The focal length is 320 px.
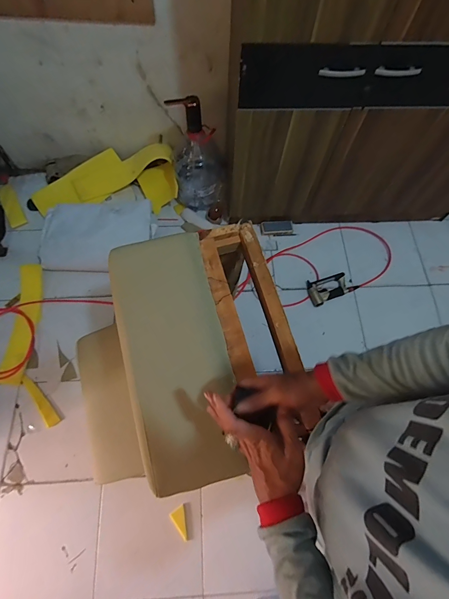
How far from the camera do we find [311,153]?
4.084ft

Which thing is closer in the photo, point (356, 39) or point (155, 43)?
point (356, 39)

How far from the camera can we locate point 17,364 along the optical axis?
1410mm

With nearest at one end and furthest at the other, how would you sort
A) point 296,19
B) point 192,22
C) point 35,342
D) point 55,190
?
1. point 296,19
2. point 192,22
3. point 35,342
4. point 55,190

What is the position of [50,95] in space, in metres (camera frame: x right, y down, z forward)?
(-0.791, -0.929, 1.441)

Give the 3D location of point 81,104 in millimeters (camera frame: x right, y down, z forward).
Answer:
(-670, -911, 1480)

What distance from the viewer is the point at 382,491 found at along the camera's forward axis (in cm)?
29.1

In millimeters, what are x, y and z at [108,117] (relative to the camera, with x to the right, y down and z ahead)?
(-565, -888, 1545)

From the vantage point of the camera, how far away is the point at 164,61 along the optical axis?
130.5 cm

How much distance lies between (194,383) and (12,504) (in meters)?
1.125

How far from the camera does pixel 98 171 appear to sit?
164.9 cm

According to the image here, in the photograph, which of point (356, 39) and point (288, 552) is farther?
point (356, 39)

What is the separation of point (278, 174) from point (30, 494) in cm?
163.0

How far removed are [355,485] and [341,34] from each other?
1086mm

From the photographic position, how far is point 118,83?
1.399 meters

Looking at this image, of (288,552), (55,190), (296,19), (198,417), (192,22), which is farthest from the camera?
(55,190)

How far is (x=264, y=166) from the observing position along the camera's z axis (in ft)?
4.226

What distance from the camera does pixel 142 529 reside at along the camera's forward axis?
3.932 ft

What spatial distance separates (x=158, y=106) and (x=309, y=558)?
5.578 ft

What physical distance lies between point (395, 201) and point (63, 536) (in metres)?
2.092

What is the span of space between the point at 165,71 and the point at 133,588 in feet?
6.649

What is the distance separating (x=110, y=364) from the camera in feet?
3.924

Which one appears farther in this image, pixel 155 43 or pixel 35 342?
pixel 35 342
